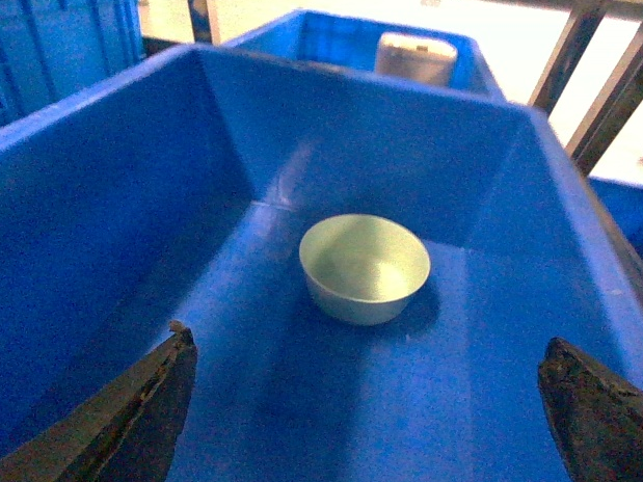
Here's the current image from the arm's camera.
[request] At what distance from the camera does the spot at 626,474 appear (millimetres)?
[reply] Depth: 72 millimeters.
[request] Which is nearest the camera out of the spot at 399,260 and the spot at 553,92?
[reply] The spot at 399,260 is nearer the lens.
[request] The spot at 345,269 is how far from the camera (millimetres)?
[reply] Roughly 435 millimeters from the viewpoint.
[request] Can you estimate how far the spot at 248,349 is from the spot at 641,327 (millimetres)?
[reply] It's about 272 millimeters.
